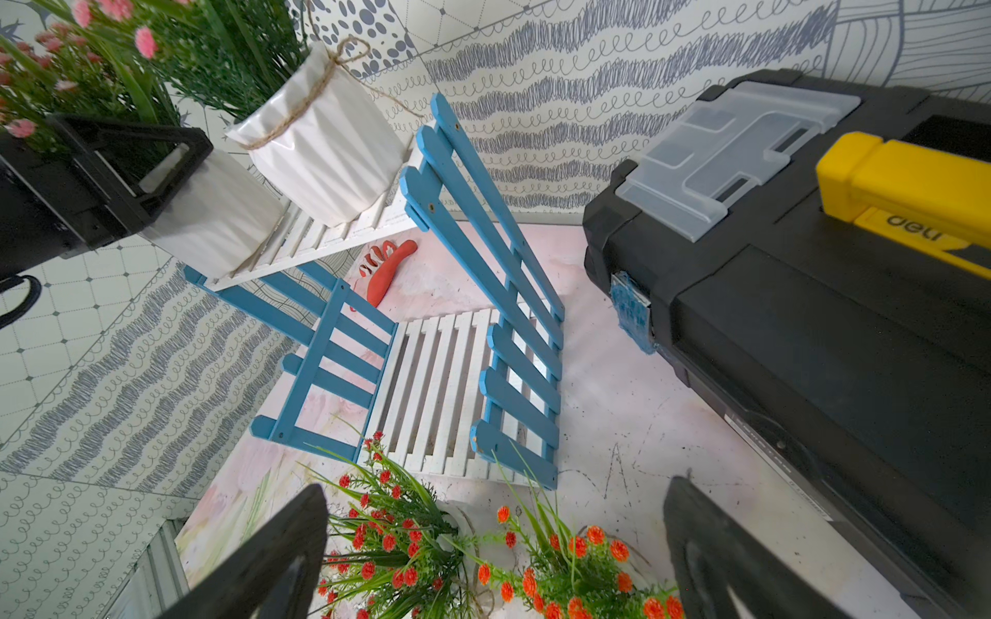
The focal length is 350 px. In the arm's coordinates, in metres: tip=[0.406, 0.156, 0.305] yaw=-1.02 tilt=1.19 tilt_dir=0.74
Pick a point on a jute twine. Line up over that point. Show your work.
Jute twine: at (335, 62)
Going straight down, the gripper lands at: (605, 556)
Offset right in the image ≈ -0.081 m
Offset up in the image ≈ 0.233 m
Image right, in the arm's axes = (cos(yaw), sin(yaw)) = (cos(-1.02), sin(-1.02)) = (0.523, -0.852)
Image up, in the arm's axes = (-sin(yaw), cos(yaw)) = (0.852, 0.523)
Move = offset right * image right + offset up * image up = -0.081 * (0.523, -0.852) + 0.233 * (0.852, 0.523) = (0.156, 0.191) m
Target = tip + move = (0.406, 0.156) + (0.156, 0.191) = (0.562, 0.347) m
Length of the move = sqrt(0.156^2 + 0.191^2) = 0.247 m
Lined up before the move (within 0.02 m)? 0.247 >= 0.02, so no
